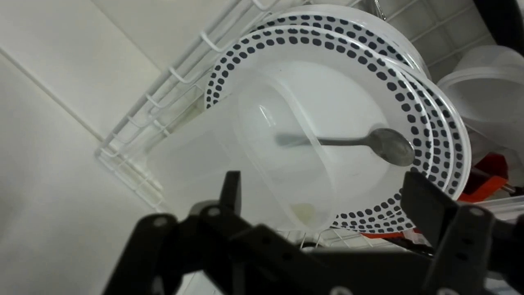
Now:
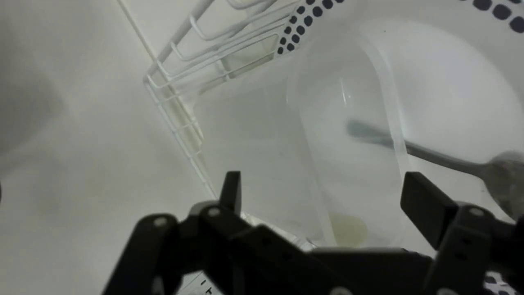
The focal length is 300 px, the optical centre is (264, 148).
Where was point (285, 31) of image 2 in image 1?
[209, 84]
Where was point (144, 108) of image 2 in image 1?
[101, 178]
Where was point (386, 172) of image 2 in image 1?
[312, 162]
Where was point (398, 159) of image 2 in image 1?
[317, 151]
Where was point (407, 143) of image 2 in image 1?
[318, 138]
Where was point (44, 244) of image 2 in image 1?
out of view
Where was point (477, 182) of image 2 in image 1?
[366, 149]
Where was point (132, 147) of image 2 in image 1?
[100, 215]
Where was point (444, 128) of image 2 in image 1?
[336, 121]
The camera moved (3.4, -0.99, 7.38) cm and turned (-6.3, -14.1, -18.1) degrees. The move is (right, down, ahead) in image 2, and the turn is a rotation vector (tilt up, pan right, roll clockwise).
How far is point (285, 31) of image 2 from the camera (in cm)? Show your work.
Same point in image 1: (209, 84)
Lens distortion: small
Without the rotation = (209, 84) rotated by (6.3, 14.1, 18.1) degrees = (310, 47)
Parallax in x = 310 - 285 = 25 px
Pixels from centre = 310 - 264 = 46 px
Depth = (focal length * move right - pixels from centre * move ahead) / parallax = (300 * 3.4 - 46 * 7.38) / 25 = (1020 - 339.48) / 25 = 680.52 / 25 = 27.2 cm
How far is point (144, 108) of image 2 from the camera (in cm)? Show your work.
Same point in image 1: (101, 178)
Lens distortion: small
Without the rotation = (101, 178) rotated by (6.3, 14.1, 18.1) degrees = (189, 108)
Parallax in x = 189 - 144 = 45 px
Pixels from centre = 189 - 264 = -75 px
Depth = (focal length * move right - pixels from centre * move ahead) / parallax = (300 * 3.4 - (-75) * 7.38) / 45 = (1020 - (-553.5)) / 45 = 1573.5 / 45 = 35.0 cm
